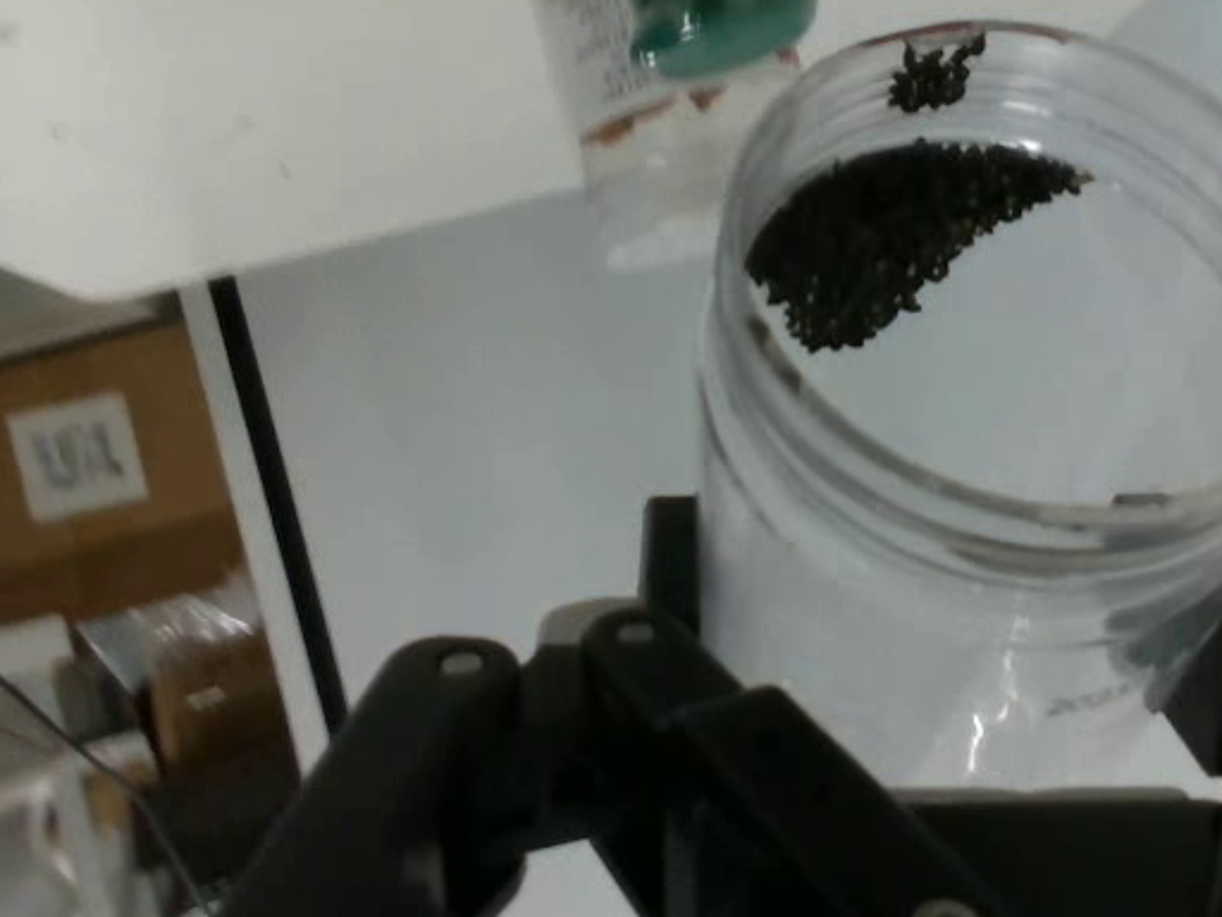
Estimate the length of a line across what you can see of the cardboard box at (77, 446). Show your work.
True size ~ 22.9 cm
Edges: (54, 355), (118, 607)
Size in the image = sqrt((118 - 54)**2 + (607 - 355)**2) = 260 px
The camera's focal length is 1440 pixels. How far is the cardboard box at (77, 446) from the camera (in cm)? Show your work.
Distance from the camera = focal length * true size / size in the image = 1440 * 22.9 / 260 = 126.8 cm
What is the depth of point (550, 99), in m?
0.646
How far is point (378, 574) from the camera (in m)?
1.021
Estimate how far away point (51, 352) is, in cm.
126.3
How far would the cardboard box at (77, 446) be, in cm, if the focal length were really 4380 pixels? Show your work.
Distance from the camera = focal length * true size / size in the image = 4380 * 22.9 / 260 = 385.8 cm
